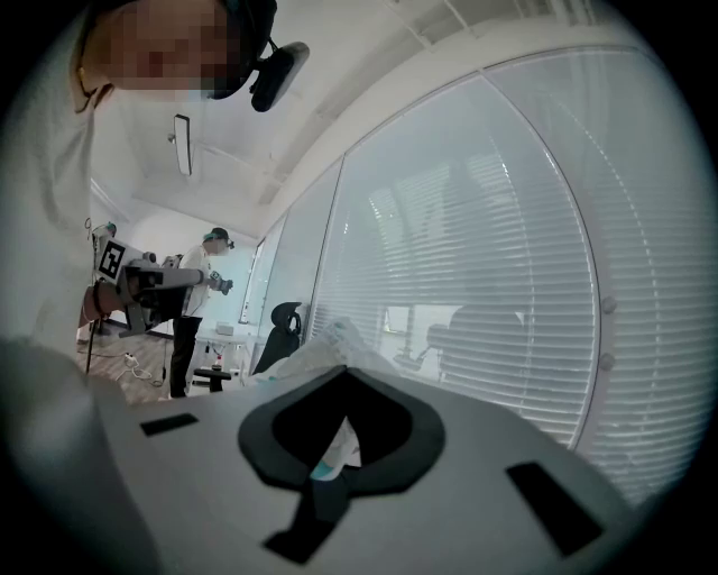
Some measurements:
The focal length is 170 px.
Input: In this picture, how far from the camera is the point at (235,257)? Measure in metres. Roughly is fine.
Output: Roughly 3.19 m.
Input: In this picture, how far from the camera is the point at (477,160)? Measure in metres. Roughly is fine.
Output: Roughly 0.42 m.
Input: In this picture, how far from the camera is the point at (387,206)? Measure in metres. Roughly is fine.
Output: Roughly 0.70 m.
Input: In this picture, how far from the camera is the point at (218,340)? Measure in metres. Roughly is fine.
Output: Roughly 1.22 m.
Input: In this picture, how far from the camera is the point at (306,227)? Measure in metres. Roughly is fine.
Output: Roughly 1.34 m.
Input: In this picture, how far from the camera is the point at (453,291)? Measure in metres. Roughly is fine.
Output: Roughly 0.43 m.
